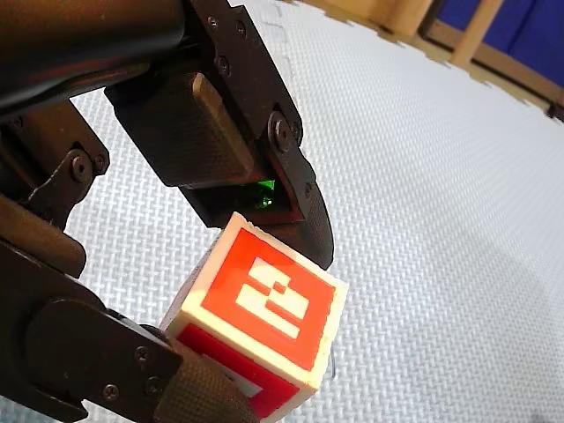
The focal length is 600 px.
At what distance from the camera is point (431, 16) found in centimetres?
227.6

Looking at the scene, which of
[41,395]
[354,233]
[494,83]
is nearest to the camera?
[41,395]

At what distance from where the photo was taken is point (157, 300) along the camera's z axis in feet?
0.713

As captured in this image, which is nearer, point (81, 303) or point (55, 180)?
point (81, 303)

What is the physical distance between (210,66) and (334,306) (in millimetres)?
55

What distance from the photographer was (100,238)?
0.751ft

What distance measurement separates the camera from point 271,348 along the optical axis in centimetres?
10.5

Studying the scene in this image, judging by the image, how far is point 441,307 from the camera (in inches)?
10.65

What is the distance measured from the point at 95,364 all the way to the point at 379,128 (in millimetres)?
330

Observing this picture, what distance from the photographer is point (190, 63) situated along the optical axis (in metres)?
0.106

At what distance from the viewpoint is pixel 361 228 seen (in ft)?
0.957

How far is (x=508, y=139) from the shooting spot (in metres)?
0.468

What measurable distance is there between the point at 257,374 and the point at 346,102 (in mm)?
315

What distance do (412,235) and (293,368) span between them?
0.217 meters

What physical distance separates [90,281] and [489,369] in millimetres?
181

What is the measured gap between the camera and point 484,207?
0.357 metres

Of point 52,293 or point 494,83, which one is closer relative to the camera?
point 52,293

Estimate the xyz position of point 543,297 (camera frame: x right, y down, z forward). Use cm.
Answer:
(18.0, 3.3, 30.8)

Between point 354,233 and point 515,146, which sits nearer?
point 354,233

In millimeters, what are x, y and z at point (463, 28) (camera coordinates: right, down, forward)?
(984, -935, 2281)

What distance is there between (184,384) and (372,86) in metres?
0.380

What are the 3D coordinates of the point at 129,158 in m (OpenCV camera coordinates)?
(-0.050, -0.038, 0.269)

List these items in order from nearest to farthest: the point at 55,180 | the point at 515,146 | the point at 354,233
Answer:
the point at 55,180
the point at 354,233
the point at 515,146
